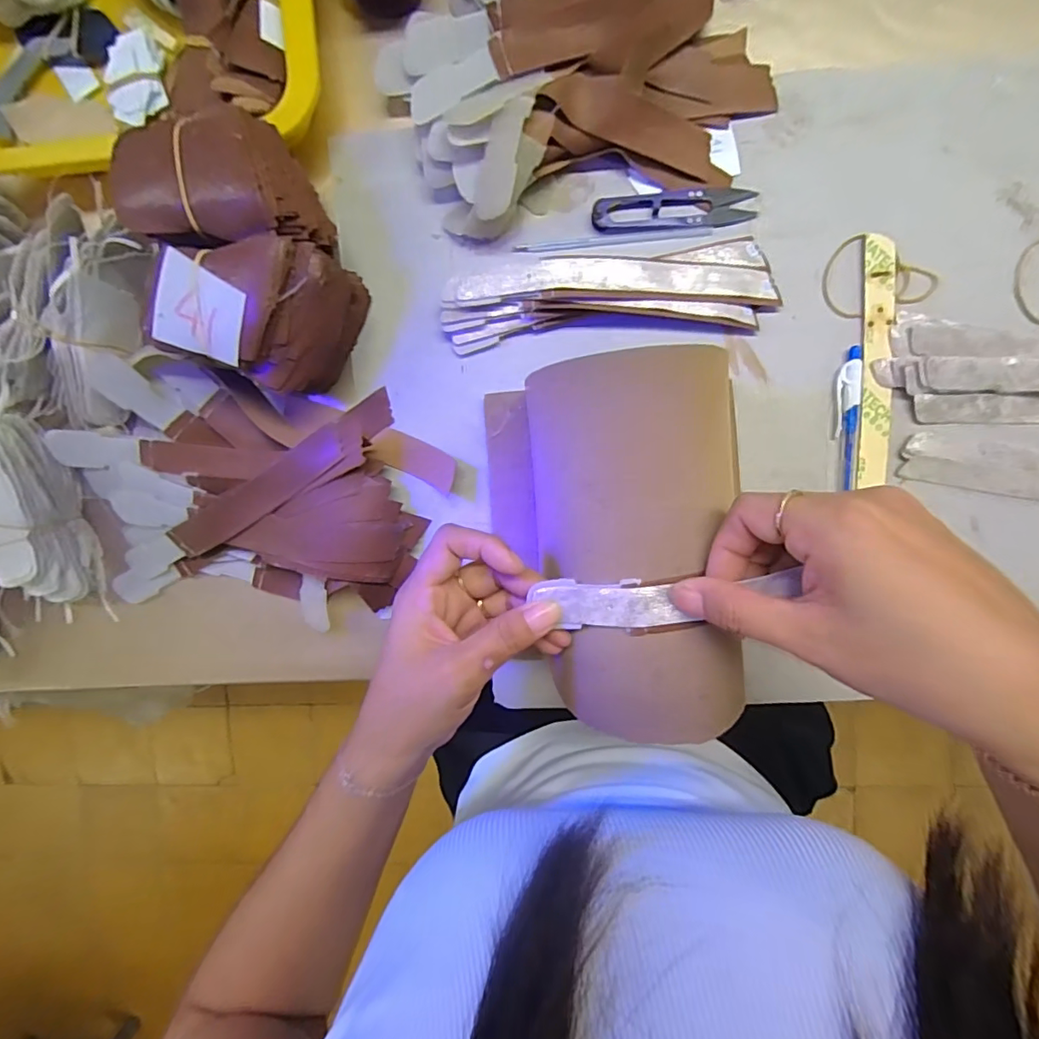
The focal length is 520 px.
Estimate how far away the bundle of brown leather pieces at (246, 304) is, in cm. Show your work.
Edge pixels: (148, 314), (368, 314)
Actual size ≈ 13.5 cm
Size in pixels = 368 - 148 = 220 px
Distance from the camera = focal length * actual size / size in pixels = 520 * 13.5 / 220 = 31.9 cm
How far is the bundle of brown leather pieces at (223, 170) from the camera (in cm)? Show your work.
Edge pixels: (108, 181), (317, 193)
Actual size ≈ 12.7 cm
Size in pixels = sqrt((317 - 108)^2 + (193 - 181)^2) = 209 px
Distance from the camera = focal length * actual size / size in pixels = 520 * 12.7 / 209 = 31.6 cm
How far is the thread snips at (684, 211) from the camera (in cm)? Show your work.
Edge pixels: (591, 210), (754, 199)
Actual size ≈ 10.3 cm
Size in pixels = sqrt((754 - 591)^2 + (210 - 199)^2) = 163 px
Distance from the camera = focal length * actual size / size in pixels = 520 * 10.3 / 163 = 32.9 cm
